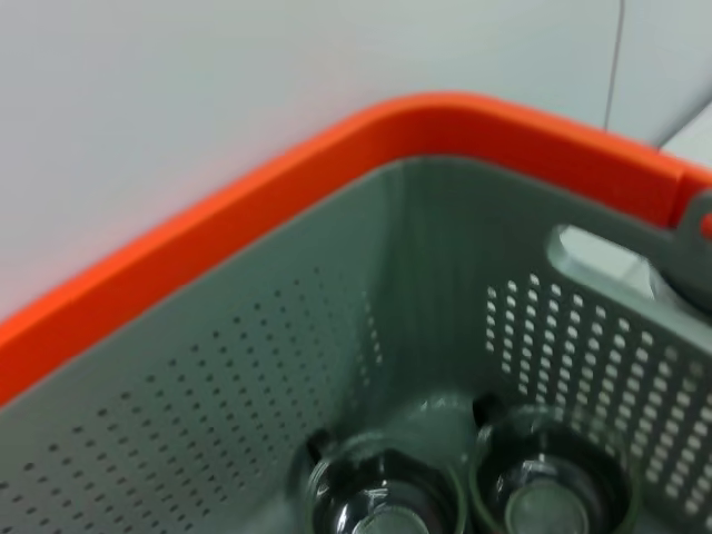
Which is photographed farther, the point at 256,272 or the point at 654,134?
the point at 654,134

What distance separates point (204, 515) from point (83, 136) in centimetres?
20.1

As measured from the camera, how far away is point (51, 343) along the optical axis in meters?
0.227

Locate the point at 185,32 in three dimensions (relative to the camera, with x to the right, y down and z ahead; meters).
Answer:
(-0.053, -0.077, 0.221)

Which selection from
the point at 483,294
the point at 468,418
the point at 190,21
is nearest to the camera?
the point at 190,21

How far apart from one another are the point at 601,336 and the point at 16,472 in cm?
23.4

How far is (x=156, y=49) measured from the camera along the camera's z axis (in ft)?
0.712

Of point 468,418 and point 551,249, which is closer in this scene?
point 551,249

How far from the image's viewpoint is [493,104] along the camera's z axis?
0.268 meters

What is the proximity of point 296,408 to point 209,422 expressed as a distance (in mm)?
51

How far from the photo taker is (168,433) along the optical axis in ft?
0.936

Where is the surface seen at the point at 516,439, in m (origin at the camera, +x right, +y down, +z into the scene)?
(0.084, 0.084, 0.341)

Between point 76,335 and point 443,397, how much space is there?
0.221 m

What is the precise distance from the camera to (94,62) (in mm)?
206

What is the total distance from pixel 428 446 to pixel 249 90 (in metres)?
0.191

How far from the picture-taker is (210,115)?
0.794ft

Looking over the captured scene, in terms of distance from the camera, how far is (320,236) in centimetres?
28.2

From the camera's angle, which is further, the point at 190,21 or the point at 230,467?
the point at 230,467

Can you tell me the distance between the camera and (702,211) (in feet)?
0.723

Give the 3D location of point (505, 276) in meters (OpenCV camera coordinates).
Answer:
(0.071, 0.002, 0.308)

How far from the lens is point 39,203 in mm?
216

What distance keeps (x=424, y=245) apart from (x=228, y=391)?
0.361ft

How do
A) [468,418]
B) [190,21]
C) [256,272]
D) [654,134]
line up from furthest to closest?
1. [654,134]
2. [468,418]
3. [256,272]
4. [190,21]
